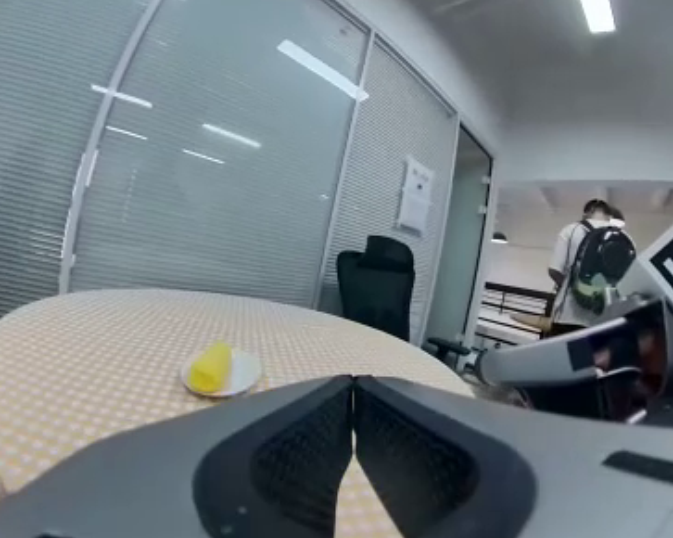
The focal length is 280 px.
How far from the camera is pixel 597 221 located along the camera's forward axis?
4.020 feet

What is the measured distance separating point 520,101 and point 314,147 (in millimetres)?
2836

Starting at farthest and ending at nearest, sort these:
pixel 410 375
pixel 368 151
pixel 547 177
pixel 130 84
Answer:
pixel 547 177 → pixel 368 151 → pixel 130 84 → pixel 410 375

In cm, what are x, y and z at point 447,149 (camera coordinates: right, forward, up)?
(87.0, 196.8, 92.5)

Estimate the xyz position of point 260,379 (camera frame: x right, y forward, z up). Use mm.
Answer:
(-129, 458, -189)

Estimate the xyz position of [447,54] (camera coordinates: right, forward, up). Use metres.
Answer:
(0.919, 1.824, 1.749)

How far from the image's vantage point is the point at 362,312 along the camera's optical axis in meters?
1.34

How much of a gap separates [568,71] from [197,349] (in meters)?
3.87

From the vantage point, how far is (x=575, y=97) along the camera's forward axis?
204.9 centimetres

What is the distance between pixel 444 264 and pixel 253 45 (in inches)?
86.46

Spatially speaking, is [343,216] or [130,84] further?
[343,216]

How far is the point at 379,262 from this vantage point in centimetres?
137.0

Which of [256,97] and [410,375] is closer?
[410,375]

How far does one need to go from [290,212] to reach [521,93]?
3140 mm

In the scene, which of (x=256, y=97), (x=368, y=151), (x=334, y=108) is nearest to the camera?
(x=256, y=97)

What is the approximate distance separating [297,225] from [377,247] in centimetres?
39.6

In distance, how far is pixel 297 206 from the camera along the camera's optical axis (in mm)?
1269

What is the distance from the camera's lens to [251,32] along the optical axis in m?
0.95

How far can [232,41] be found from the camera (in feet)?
3.00

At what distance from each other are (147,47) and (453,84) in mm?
2169

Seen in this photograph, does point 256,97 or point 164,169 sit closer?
point 164,169

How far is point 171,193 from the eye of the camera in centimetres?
92.5

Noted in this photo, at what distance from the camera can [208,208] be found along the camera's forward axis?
1.02m
